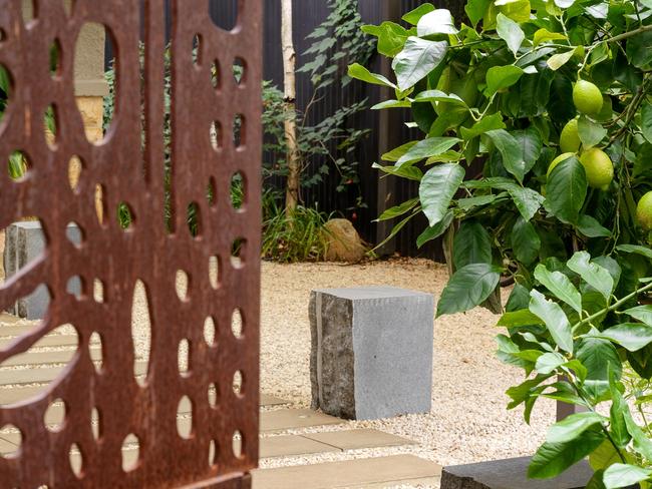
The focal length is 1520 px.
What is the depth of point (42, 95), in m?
2.141
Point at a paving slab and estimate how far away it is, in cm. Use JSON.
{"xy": [358, 439], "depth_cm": 431.5}
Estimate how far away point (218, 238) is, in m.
2.234
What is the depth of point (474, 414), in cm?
468.3
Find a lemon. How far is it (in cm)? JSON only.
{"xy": [597, 167], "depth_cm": 264.5}
